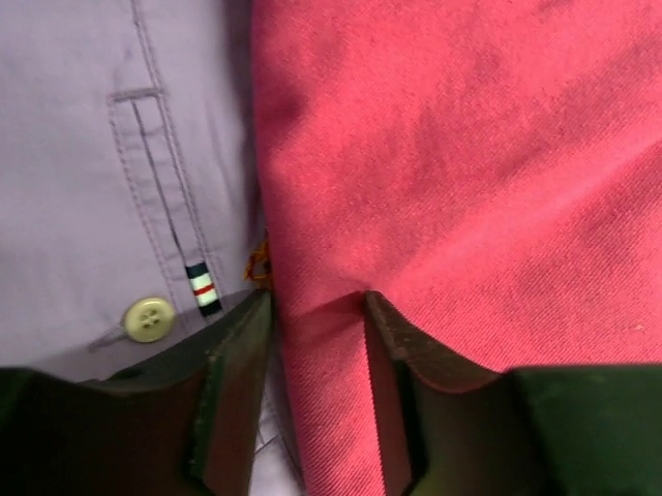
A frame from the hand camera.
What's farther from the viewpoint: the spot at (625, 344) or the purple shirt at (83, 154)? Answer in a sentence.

Comparing how far the spot at (625, 344) and the purple shirt at (83, 154) are from the camera, the farther is the spot at (625, 344).

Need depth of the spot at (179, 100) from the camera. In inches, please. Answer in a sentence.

The range from the camera to the spot at (179, 100) is 4.6 in.

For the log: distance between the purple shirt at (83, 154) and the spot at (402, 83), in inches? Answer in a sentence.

The purple shirt at (83, 154) and the spot at (402, 83) sit about 3.8 in from each other.

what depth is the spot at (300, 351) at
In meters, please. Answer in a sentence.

Measured from the camera, the spot at (300, 351) is 0.130 m away.

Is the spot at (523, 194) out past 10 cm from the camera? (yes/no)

Yes.

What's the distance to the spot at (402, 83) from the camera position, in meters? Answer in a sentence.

Along the camera's viewing axis, the spot at (402, 83) is 0.131 m out.

